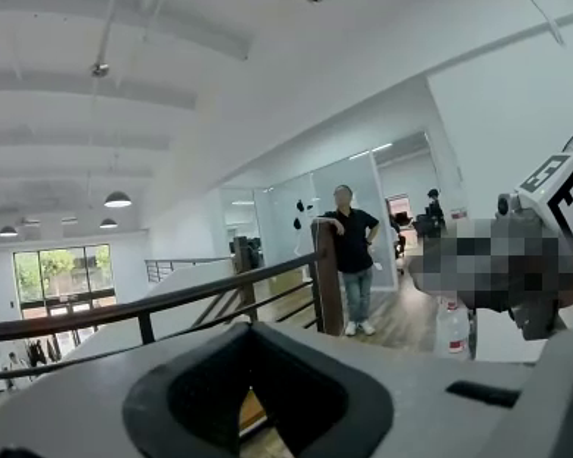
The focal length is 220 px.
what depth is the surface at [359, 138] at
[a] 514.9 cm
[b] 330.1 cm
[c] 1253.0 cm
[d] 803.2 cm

b

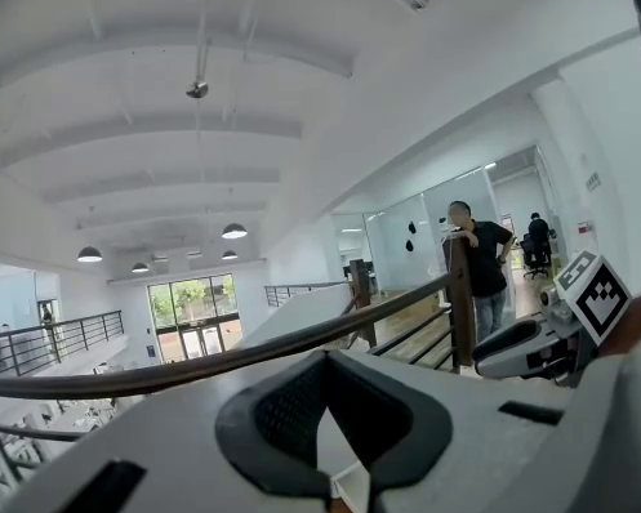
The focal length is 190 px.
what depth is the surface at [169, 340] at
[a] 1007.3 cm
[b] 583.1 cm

b

